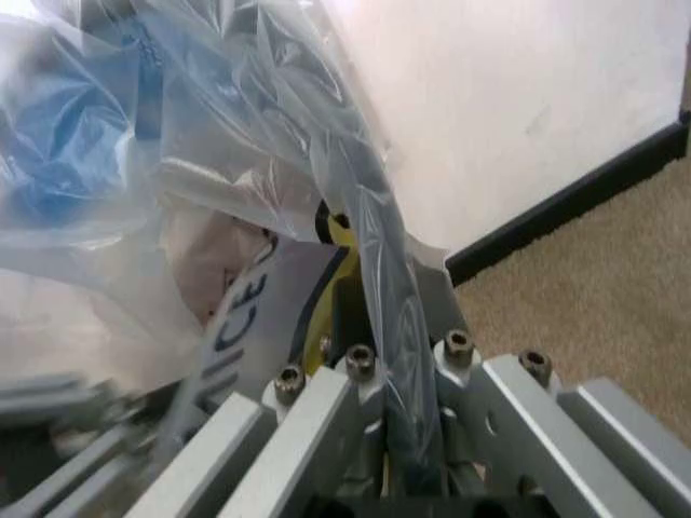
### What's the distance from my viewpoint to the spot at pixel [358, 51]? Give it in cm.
About 36.4 centimetres

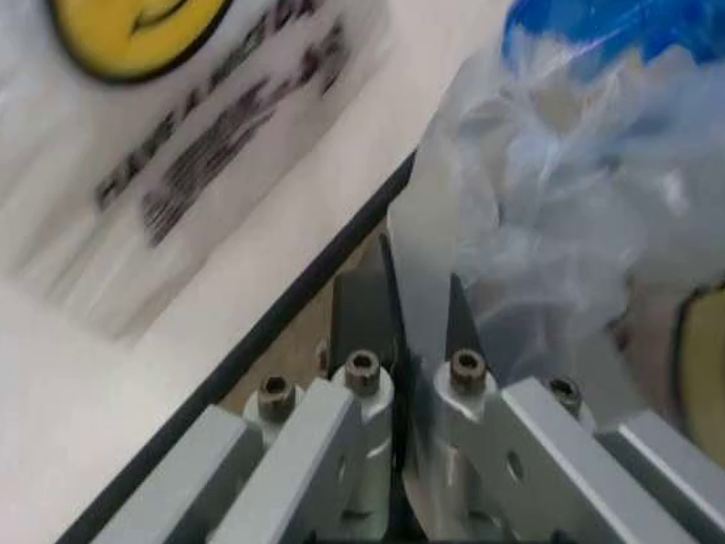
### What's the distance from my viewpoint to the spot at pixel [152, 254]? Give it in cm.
About 30.6 centimetres

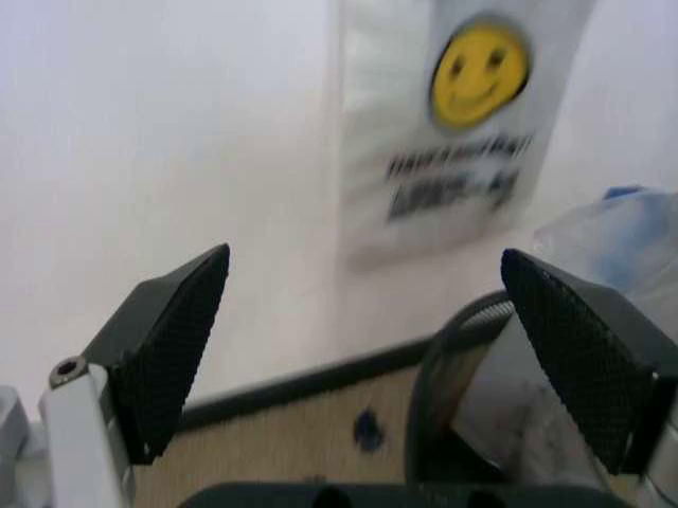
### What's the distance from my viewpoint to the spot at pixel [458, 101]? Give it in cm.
About 38.3 centimetres

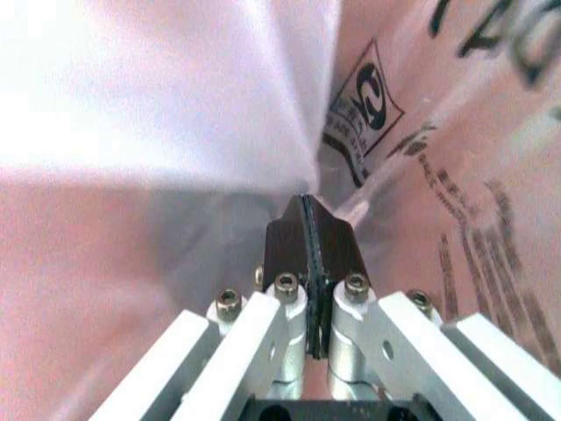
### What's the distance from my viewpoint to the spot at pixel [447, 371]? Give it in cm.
About 5.7 centimetres

